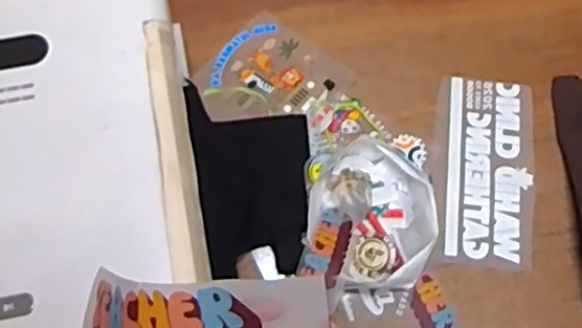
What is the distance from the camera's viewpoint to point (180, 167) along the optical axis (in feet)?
2.357

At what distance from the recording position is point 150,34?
76.9 cm

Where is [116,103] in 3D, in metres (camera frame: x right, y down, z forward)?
(-0.203, -0.071, 0.735)

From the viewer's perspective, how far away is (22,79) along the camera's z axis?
751 millimetres

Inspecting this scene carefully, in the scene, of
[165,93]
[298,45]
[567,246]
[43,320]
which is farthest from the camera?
[298,45]

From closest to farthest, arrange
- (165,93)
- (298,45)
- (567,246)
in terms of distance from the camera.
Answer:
(165,93) → (567,246) → (298,45)

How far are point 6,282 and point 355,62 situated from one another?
1.842ft

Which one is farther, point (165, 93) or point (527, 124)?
point (527, 124)

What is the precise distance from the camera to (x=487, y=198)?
2.866 ft

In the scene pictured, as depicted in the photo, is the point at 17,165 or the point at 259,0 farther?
the point at 259,0

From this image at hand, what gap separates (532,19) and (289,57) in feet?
1.248

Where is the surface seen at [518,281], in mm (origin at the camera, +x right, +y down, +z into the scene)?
(305, 157, 837)

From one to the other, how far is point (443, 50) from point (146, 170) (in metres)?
0.493

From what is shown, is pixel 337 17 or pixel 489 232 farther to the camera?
pixel 337 17

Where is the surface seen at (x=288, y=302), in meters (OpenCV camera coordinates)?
(-0.002, 0.080, 0.365)

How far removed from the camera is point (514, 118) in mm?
917

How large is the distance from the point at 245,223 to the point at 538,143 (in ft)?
1.445

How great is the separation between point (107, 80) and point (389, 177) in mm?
395

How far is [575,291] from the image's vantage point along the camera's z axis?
826 mm

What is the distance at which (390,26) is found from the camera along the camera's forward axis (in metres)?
0.977

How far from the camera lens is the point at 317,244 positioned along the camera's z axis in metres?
0.814

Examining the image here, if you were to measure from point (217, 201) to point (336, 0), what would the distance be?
398 mm

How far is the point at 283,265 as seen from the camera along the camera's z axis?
81.9 cm
